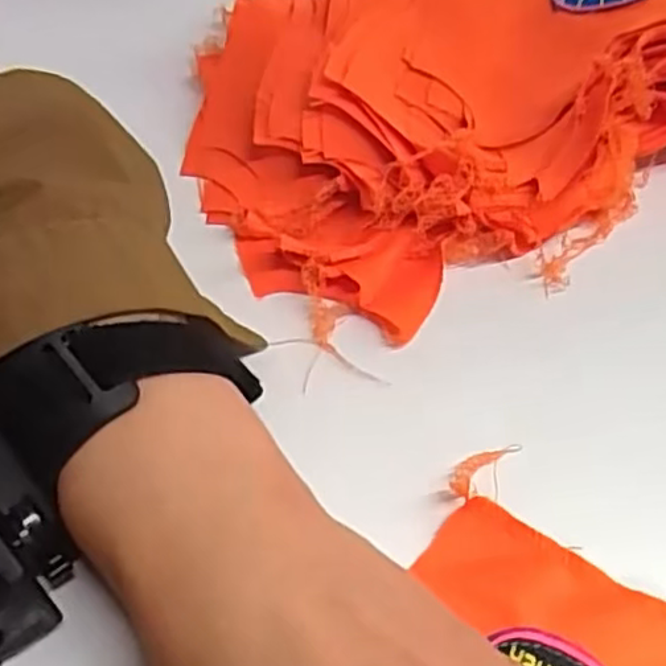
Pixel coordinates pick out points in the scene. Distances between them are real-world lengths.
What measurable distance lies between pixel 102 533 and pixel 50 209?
0.096 metres

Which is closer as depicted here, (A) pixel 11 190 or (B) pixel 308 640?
(B) pixel 308 640

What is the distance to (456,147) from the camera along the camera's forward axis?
31.0cm

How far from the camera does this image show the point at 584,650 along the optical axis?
0.224 meters

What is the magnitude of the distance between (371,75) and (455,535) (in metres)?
0.203

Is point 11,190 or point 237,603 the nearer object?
point 237,603

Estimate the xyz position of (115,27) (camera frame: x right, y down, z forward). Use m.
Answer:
(-0.127, -0.182, 0.478)

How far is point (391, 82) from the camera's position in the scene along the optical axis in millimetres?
347

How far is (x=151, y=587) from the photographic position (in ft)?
0.632

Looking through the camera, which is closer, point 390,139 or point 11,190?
point 11,190

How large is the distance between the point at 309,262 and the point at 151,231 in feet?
0.218

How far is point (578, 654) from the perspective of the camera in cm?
22.2

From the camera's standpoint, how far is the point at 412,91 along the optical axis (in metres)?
0.350

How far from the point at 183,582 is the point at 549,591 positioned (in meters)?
0.113

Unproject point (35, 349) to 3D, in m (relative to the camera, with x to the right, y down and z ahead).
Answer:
(-0.076, 0.004, 0.213)

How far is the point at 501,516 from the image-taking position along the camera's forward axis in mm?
247

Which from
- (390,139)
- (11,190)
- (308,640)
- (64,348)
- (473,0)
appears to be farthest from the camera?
(473,0)

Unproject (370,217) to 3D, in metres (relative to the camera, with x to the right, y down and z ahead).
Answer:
(0.016, -0.047, 0.317)

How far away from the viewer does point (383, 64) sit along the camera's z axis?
34.7 centimetres

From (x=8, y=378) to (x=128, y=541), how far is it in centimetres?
5.5

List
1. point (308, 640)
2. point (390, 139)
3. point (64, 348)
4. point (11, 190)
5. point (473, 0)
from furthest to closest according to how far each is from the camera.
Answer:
point (473, 0) > point (390, 139) > point (11, 190) > point (64, 348) > point (308, 640)

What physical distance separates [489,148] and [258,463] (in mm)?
187

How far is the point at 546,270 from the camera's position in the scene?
310mm
